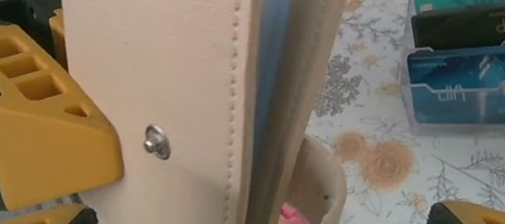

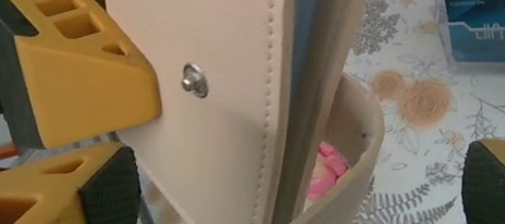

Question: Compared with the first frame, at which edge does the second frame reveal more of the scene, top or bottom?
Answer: Bottom.

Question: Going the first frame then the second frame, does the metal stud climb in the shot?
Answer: Yes.

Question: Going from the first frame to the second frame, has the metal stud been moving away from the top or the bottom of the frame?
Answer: The bottom.

